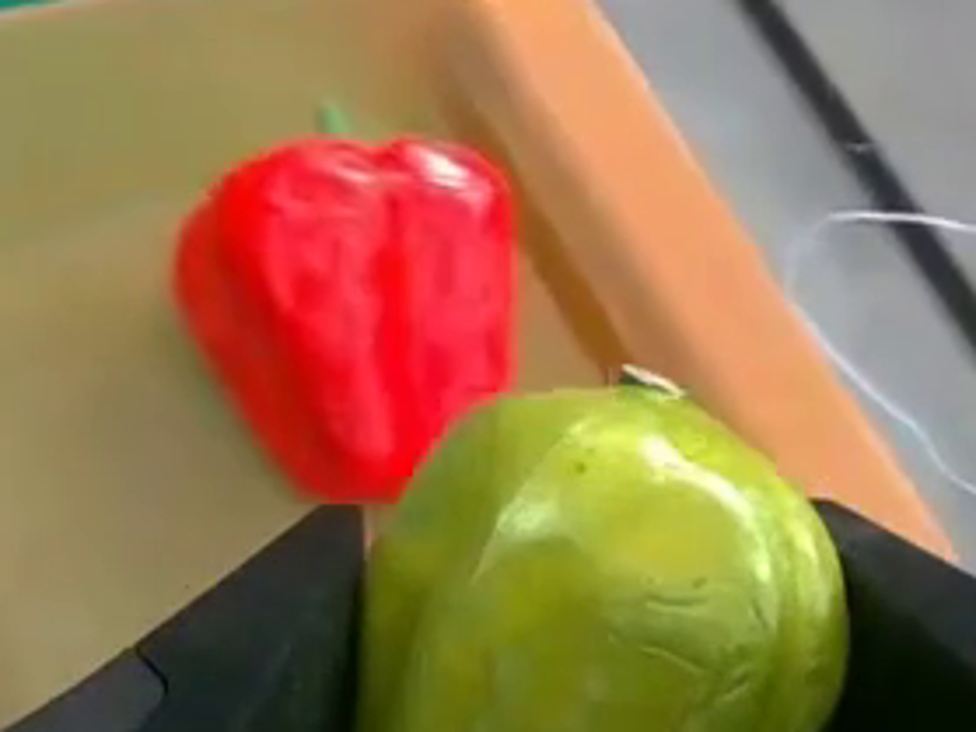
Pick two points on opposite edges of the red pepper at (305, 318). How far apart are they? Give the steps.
Real size ~ 7.0 cm
Opposite edges: (187, 318), (512, 318)
Size in the image = 512 - 187 = 325 px
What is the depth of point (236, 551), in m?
0.249
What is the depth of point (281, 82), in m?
0.266
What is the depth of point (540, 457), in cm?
8.6
